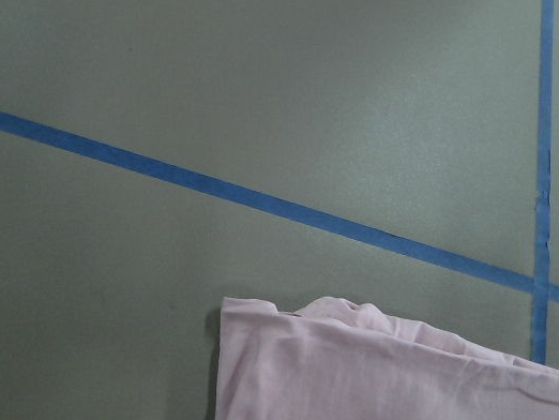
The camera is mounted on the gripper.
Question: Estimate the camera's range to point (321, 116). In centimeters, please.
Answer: 29.8 cm.

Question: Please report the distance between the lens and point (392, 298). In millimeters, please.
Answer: 270 mm.

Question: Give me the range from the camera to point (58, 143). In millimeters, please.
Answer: 257 mm.

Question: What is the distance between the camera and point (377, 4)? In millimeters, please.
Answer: 337 mm.

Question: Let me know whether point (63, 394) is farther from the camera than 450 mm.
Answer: No.

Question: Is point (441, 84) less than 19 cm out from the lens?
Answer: No.

